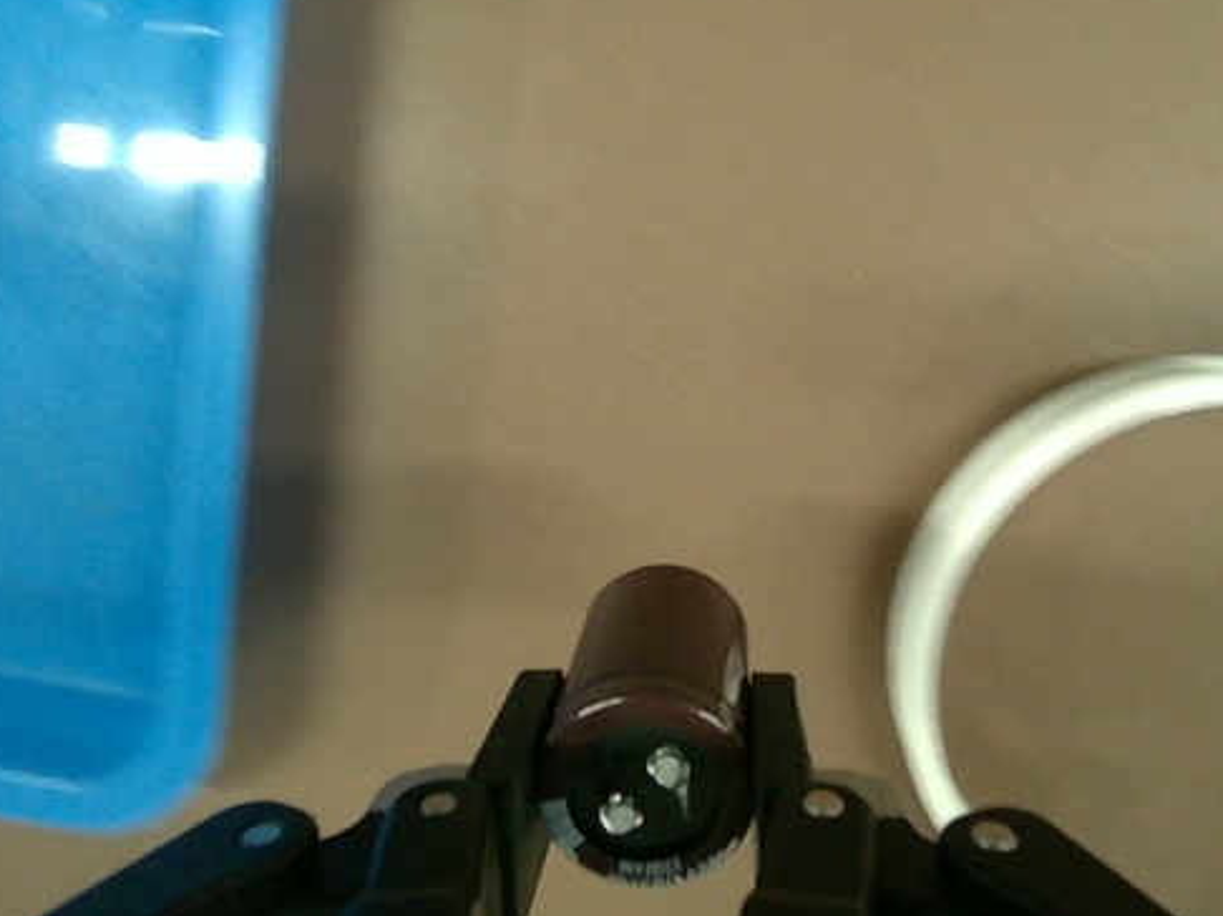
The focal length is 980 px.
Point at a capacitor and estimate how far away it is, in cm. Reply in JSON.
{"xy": [653, 728], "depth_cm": 12.8}
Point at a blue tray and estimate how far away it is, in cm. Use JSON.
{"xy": [54, 413], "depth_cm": 26.6}
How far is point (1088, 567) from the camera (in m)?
0.263
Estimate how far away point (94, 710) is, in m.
0.273
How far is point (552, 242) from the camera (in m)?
0.255
